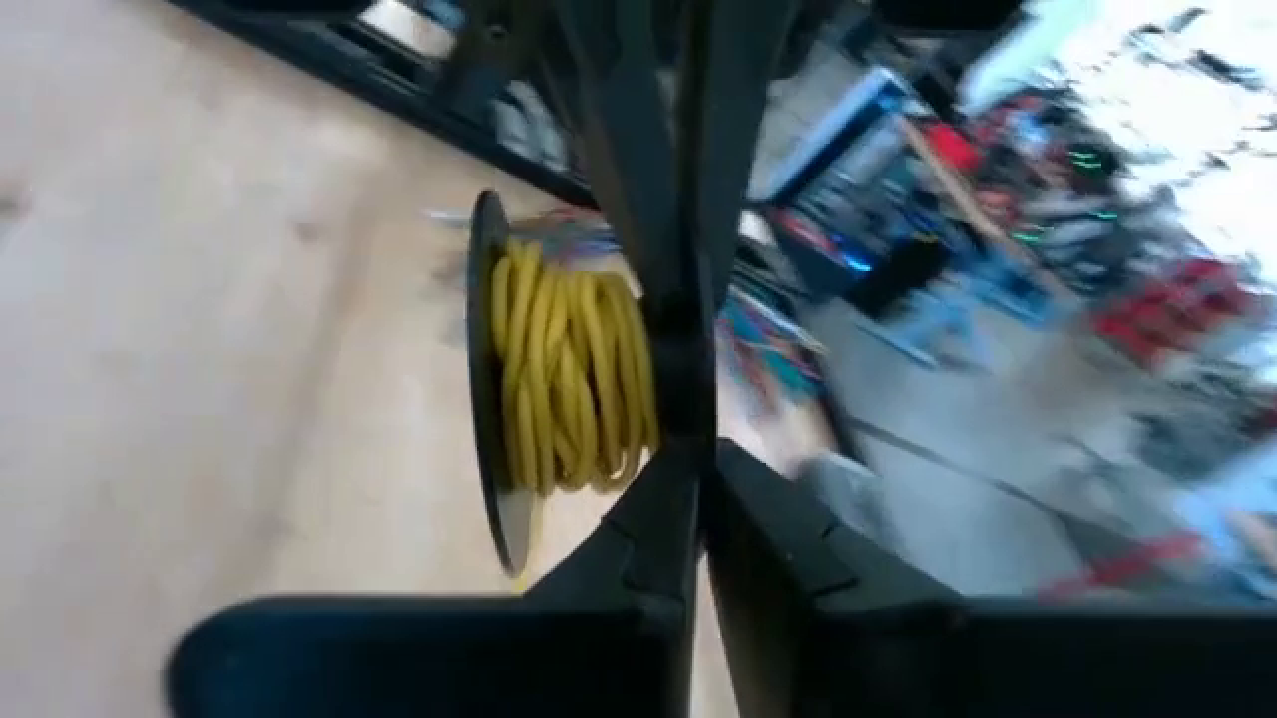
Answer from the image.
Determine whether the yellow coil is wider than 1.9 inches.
no
